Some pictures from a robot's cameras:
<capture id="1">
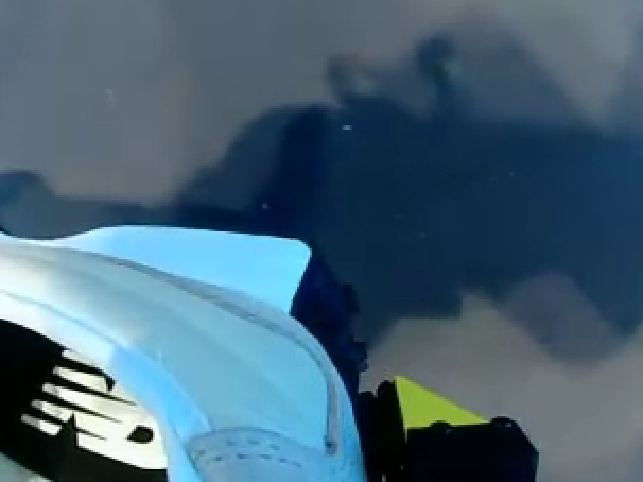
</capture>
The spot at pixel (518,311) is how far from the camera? 7.8 inches.
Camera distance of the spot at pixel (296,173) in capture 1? 7.8 inches.
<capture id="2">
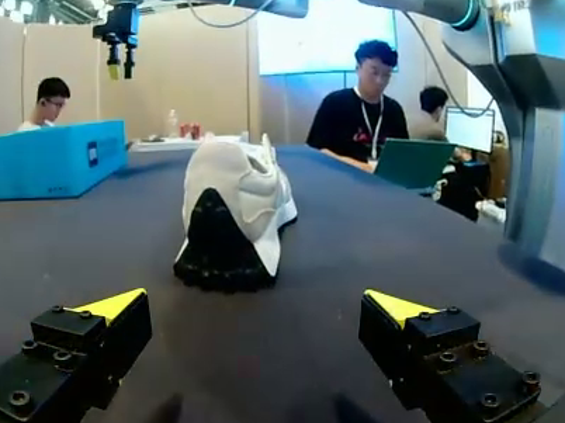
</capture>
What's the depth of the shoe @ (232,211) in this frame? 8.9 inches.
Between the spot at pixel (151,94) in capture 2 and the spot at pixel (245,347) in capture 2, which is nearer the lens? The spot at pixel (245,347) in capture 2.
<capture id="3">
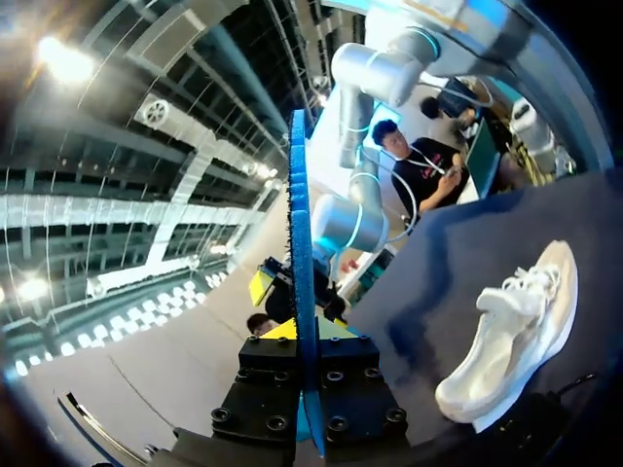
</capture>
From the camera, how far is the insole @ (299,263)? 3.0 inches.
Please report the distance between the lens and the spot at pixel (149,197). 147.1 inches.
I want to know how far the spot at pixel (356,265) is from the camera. 75.0 inches.
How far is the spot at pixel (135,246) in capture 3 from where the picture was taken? 160.7 inches.
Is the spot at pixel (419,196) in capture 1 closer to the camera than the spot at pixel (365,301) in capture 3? Yes.
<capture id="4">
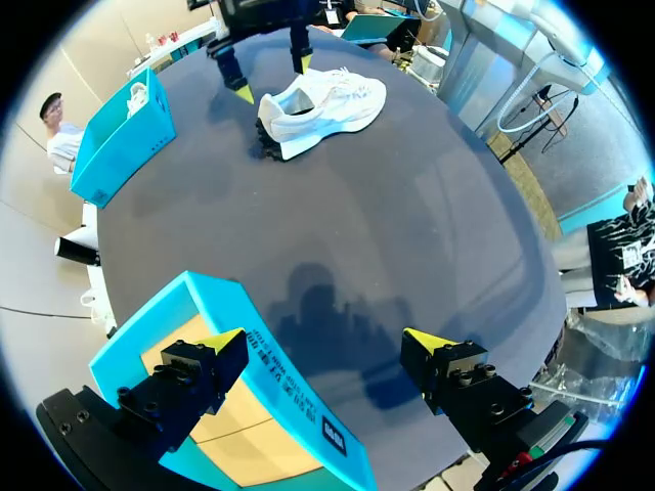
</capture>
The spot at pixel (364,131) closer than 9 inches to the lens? No.
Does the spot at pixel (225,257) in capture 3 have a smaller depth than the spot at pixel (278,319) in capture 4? No.
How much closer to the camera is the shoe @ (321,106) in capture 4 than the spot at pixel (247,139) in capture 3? 205.9 inches.
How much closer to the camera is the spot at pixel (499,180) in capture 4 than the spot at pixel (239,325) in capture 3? 77.8 inches.
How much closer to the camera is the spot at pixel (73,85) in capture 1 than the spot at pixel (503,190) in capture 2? 81.1 inches.
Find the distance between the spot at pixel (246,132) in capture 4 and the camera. 15.1 inches.
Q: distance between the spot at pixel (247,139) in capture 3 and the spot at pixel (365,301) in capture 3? 237.0 inches.
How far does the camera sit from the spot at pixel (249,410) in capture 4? 10.5 inches.
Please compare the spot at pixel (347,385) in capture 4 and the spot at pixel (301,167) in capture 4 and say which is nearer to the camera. The spot at pixel (347,385) in capture 4.
